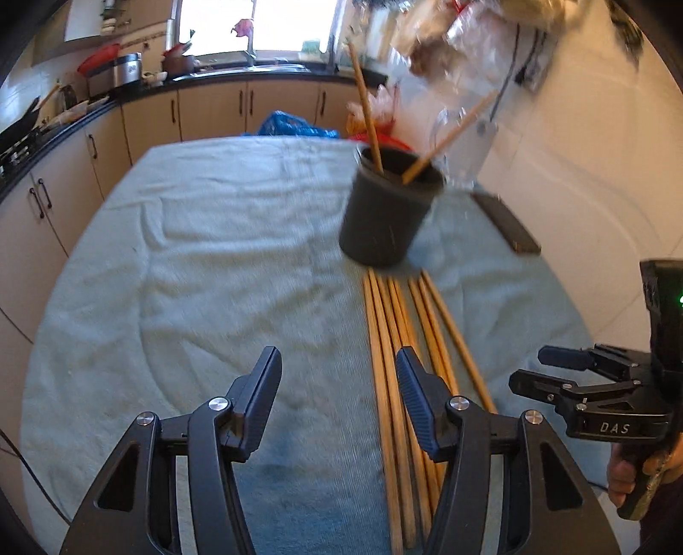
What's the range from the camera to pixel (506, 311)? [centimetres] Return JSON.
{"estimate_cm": 25.4}

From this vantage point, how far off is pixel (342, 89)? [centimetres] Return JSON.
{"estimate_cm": 107.4}

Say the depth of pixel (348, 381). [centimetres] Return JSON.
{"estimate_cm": 17.9}

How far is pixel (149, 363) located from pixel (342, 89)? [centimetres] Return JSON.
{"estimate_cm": 141.2}

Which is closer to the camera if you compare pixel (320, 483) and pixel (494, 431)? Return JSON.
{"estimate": "pixel (494, 431)"}

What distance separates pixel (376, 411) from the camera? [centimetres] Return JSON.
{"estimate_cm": 16.7}

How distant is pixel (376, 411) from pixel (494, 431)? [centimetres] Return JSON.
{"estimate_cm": 11.4}

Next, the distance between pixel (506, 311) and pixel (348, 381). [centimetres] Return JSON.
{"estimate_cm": 20.1}

